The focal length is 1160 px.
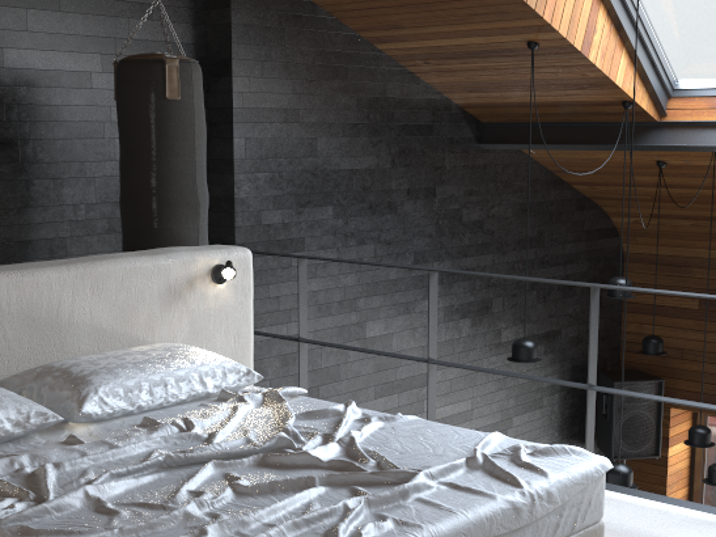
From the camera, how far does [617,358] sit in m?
10.3

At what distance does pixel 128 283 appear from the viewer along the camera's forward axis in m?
4.53

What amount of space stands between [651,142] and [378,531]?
5.38 meters

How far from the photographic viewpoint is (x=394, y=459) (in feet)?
11.3

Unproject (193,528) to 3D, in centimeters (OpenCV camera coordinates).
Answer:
(-41, 64, 283)

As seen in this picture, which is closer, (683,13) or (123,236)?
(123,236)

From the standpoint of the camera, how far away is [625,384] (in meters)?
9.65

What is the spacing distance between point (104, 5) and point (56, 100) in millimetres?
589

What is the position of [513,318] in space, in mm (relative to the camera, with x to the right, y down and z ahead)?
(1209, 394, 9020)

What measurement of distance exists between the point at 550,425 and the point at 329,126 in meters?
3.63

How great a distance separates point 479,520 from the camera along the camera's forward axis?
117 inches

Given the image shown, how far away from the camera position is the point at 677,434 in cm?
1026

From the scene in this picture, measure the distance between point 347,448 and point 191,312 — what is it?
1464mm

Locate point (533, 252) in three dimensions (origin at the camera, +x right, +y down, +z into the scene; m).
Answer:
(1.38, -0.12, 9.15)

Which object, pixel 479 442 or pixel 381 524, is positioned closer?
pixel 381 524

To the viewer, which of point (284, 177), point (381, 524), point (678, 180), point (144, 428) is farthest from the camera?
point (678, 180)

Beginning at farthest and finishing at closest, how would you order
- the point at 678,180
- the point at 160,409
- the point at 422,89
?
the point at 678,180 → the point at 422,89 → the point at 160,409

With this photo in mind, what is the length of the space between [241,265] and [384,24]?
2722 millimetres

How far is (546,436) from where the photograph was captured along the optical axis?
954 centimetres

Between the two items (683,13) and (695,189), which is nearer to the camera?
(683,13)

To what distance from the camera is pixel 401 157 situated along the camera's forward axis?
783 centimetres

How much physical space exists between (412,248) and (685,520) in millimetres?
3566

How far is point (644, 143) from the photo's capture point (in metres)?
7.66
